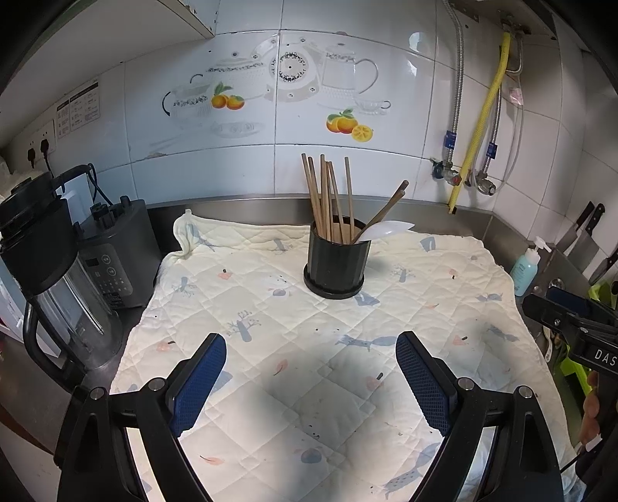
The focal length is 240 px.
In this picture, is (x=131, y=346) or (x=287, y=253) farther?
(x=287, y=253)

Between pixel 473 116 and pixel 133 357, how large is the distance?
852 mm

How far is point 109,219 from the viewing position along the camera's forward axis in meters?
0.276

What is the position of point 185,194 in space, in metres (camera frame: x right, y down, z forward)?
(-0.272, -0.162, 0.454)

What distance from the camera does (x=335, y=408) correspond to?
0.846 feet

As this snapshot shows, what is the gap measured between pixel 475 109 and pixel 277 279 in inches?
24.57

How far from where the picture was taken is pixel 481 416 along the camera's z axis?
5.0 centimetres

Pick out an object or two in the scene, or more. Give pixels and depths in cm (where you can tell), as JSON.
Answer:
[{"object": "white spoon", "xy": [386, 229], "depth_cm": 30.1}, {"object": "quilted cloth", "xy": [270, 348], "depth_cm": 32.5}, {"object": "blender", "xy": [46, 278]}, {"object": "black utensil holder", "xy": [335, 263], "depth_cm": 37.1}]

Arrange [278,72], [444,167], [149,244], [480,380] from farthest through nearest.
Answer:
[444,167]
[149,244]
[278,72]
[480,380]

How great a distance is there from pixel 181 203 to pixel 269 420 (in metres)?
0.443

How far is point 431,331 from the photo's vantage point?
357 millimetres

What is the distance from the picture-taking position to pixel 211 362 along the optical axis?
94 millimetres

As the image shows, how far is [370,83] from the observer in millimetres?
357

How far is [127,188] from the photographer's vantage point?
412 mm

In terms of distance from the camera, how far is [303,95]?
1.200 ft

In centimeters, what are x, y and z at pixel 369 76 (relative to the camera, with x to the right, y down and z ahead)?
(11.9, -37.9, 34.6)

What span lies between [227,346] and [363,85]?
1.728ft

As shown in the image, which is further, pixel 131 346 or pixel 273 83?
pixel 273 83
